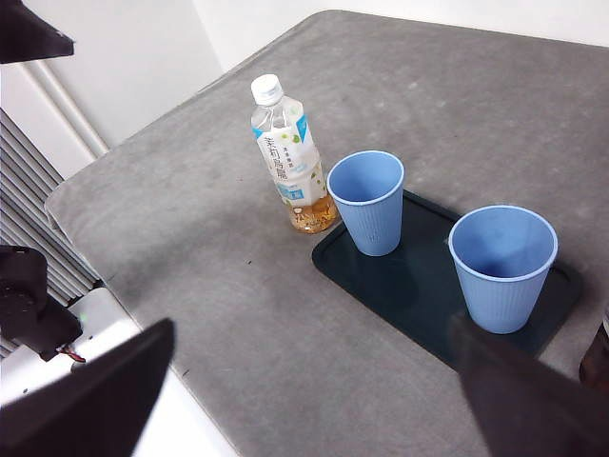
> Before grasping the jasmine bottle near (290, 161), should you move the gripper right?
nope
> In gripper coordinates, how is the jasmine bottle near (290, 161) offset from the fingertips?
left by 2.4 cm, down by 3.3 cm and forward by 37.0 cm
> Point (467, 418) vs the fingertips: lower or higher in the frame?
lower
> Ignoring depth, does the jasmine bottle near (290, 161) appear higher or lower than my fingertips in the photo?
higher
